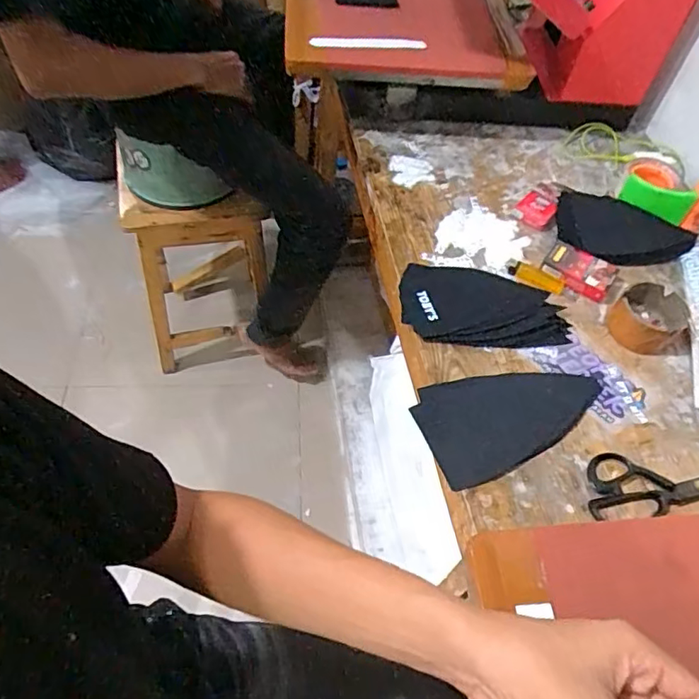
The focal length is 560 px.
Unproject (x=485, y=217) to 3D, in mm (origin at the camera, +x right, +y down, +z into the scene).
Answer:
(203, -196, 832)

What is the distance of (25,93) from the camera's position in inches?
71.08

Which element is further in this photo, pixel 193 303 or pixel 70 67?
pixel 193 303

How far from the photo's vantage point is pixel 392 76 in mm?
878

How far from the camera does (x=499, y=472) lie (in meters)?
0.596

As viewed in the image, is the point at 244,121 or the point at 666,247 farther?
the point at 244,121

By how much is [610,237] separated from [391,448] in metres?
0.673

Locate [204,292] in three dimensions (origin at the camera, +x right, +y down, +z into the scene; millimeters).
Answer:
(-431, -170, 1667)

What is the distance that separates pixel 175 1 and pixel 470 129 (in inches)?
23.79

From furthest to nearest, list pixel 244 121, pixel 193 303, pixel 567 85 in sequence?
pixel 193 303
pixel 244 121
pixel 567 85

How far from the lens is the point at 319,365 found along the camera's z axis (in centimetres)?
146.5

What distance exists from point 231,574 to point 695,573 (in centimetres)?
33.6

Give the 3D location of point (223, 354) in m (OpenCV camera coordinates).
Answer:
(-0.333, 0.012, 1.483)

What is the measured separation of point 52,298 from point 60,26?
101.4cm

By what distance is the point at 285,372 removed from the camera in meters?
1.478

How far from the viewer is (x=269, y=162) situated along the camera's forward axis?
1.115m

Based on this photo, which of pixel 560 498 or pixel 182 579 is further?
pixel 560 498

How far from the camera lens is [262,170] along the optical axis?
3.693 feet

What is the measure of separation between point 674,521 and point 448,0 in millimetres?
993

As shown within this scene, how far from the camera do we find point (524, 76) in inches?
34.03

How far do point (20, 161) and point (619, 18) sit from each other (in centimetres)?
201.3

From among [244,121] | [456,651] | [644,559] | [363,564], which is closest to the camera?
[456,651]

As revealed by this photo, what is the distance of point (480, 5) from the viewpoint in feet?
3.467
